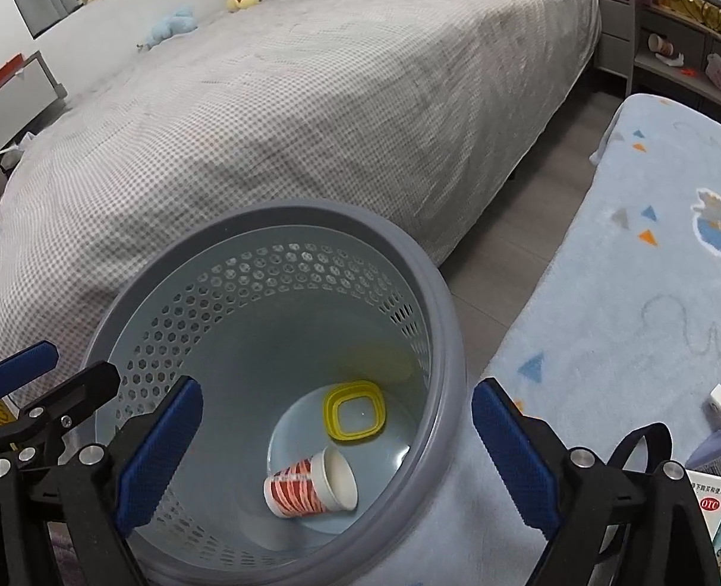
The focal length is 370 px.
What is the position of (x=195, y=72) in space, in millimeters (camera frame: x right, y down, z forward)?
(-254, -344, 451)

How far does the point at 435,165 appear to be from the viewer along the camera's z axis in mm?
492

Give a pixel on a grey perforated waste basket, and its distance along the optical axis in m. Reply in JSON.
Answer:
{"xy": [433, 300], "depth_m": 0.178}

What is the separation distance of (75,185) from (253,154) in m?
0.213

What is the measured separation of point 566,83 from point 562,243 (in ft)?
3.020

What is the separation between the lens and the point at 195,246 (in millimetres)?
273

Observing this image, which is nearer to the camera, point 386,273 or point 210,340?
point 386,273

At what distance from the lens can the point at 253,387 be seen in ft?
1.250

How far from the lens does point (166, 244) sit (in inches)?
11.42

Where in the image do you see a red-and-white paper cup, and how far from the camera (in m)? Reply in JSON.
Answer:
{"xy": [311, 490], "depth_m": 0.318}

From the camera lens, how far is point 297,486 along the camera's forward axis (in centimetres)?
32.4

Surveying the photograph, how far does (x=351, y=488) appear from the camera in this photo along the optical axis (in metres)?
0.318

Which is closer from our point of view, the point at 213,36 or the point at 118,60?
the point at 213,36

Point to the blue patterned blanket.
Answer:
(695,252)

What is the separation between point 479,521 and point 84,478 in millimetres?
158

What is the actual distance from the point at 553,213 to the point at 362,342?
0.675 metres

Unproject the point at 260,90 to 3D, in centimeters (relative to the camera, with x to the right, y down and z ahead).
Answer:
(-10.2, -21.1, 32.8)

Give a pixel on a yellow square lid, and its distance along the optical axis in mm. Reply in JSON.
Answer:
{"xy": [354, 411], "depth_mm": 418}

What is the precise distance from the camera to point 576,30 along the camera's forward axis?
71.4 cm

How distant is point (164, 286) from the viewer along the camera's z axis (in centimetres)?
27.2

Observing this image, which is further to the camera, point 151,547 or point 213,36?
point 213,36
